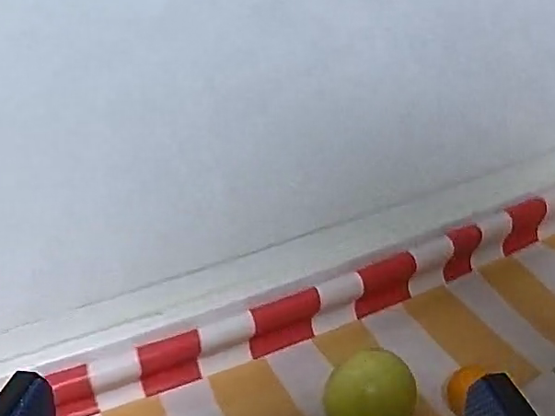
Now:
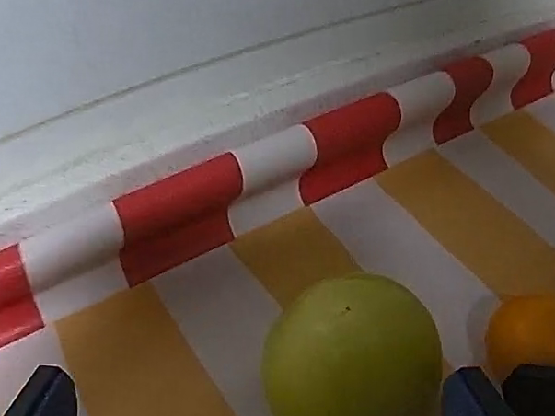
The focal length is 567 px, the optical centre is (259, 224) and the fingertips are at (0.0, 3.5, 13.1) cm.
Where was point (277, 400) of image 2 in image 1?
[330, 408]
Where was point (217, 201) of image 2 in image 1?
[306, 313]
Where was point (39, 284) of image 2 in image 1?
[204, 353]
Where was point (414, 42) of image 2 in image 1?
[430, 217]
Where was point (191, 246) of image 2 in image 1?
[290, 338]
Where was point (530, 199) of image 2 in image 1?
[500, 315]
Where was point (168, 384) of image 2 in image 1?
[272, 406]
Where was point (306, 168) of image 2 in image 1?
[359, 297]
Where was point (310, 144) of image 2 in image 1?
[359, 283]
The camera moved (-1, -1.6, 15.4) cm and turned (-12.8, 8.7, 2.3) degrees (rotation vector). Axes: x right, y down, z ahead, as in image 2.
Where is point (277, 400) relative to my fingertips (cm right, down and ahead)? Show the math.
In image 1: (330, 408)
Lens distortion: small
Without the rotation = (330, 408) rotated by (12.8, -8.7, -2.3) degrees = (246, 273)
Shift in y = 273 - 400 = -127 px
Pixels from centre = 273 - 224 = 49 px
Depth = (focal length * move down - pixels from centre * move ahead) / shift = (567 * (-1.6) - 49 * 15.4) / (-127) = (-907.2 - 754.6) / (-127) = -1661.8 / (-127) = 13.1 cm
Right of the camera = (x - centre x) * depth / focal length = (277 - 259) * 13.1 / 567 = 0.4 cm
Down from the camera = (y - centre y) * depth / focal length = (400 - 224) * 13.1 / 567 = 4.1 cm
Offset = (right, down, depth) - fingertips = (0.4, 4.1, 13.1) - (0.0, 3.5, 13.1) = (0.4, 0.6, 0.0) cm
Would closing now pinch that exact spot? yes
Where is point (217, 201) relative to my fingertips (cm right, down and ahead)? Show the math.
In image 1: (306, 313)
Lens distortion: small
Without the rotation = (306, 313) rotated by (12.8, -8.7, -2.3) degrees = (220, 185)
Shift in y = 185 - 201 = -16 px
Pixels from centre = 185 - 224 = -39 px
Depth = (focal length * move down - pixels from centre * move ahead) / shift = (567 * (-1.6) - (-39) * 15.4) / (-16) = (-907.2 - (-600.6)) / (-16) = -306.6 / (-16) = 19.2 cm
Right of the camera = (x - centre x) * depth / focal length = (217 - 259) * 19.2 / 567 = -1.4 cm
Down from the camera = (y - centre y) * depth / focal length = (201 - 224) * 19.2 / 567 = -0.8 cm
Offset = (right, down, depth) - fingertips = (-1.4, -0.8, 19.2) - (0.0, 3.5, 13.1) = (-1.4, -4.3, 6.1) cm
Would closing now pinch that exact spot? no
